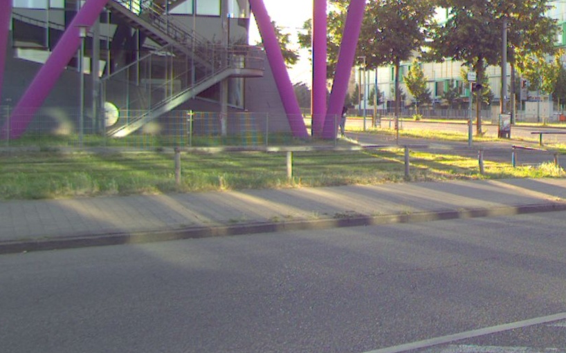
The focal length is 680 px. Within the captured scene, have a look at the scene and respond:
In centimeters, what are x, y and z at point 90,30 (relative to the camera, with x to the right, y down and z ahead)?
(-808, -619, 3191)

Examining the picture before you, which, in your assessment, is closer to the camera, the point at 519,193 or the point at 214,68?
the point at 519,193

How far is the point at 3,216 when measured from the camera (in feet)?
33.5

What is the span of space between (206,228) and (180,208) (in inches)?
44.6

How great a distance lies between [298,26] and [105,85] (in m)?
26.6

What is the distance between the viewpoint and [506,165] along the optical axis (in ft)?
58.4

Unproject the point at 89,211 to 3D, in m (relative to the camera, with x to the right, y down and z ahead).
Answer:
(-2.64, 0.44, 10.62)

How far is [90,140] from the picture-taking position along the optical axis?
84.7 ft

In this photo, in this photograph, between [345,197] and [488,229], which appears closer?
[488,229]

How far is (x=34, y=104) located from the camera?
3432cm

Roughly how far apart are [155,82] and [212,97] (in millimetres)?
2853

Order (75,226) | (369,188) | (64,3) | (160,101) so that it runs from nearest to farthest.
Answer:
(75,226)
(369,188)
(160,101)
(64,3)

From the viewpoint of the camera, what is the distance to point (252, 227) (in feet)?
31.9

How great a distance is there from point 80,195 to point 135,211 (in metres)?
1.73

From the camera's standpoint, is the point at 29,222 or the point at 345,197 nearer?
the point at 29,222

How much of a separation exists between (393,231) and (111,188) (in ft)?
18.2

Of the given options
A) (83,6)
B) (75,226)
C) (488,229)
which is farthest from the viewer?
(83,6)

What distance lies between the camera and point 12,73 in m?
35.4

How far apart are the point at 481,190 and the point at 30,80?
21858 millimetres

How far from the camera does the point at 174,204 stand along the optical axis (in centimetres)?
1107

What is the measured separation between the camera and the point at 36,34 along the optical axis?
119 feet

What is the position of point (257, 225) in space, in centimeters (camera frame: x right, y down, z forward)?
(-31, 64, 981)

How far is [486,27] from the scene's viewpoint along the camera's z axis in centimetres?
3522
